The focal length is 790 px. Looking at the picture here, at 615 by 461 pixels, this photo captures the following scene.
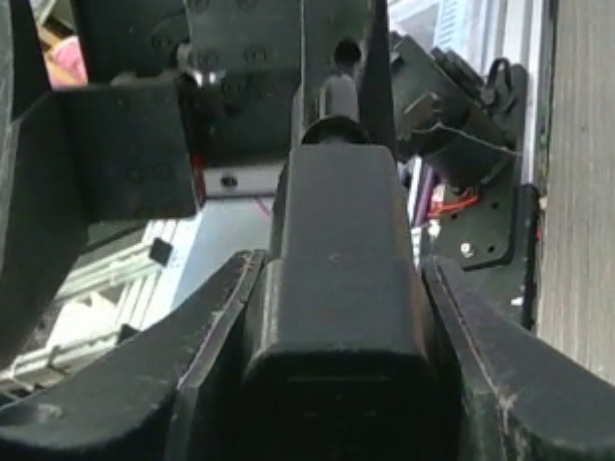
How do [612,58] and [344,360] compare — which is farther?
[612,58]

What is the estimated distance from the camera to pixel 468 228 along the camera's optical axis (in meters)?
0.61

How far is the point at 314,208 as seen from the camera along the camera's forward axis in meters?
0.12

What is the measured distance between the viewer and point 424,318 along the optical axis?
10.1 centimetres

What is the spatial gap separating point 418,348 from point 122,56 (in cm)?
19.4

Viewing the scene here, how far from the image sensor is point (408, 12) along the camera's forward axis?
0.87 meters

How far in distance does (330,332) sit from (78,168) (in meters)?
0.19

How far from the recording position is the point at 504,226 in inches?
23.08

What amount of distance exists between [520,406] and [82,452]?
41 mm

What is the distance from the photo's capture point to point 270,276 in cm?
10.5

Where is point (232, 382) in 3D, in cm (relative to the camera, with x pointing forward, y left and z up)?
(11.1, 1.0, -2.1)

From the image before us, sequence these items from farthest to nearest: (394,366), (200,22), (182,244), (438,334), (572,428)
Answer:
(182,244) → (200,22) → (438,334) → (394,366) → (572,428)

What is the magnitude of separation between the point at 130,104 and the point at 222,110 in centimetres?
3.0

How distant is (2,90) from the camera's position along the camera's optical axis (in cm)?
22.1

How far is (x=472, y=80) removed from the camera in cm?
60.9

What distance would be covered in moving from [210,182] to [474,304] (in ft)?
0.56

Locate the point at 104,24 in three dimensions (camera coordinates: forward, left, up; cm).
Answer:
(25.4, 6.5, 6.7)

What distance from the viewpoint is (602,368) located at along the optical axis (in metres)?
0.48

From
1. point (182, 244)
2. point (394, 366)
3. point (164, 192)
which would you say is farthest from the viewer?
point (182, 244)

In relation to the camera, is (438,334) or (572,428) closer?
(572,428)

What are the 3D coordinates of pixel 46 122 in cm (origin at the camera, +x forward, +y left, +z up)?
(23.7, 7.7, 3.2)

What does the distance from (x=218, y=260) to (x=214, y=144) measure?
62.1cm

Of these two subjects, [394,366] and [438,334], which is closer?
[394,366]
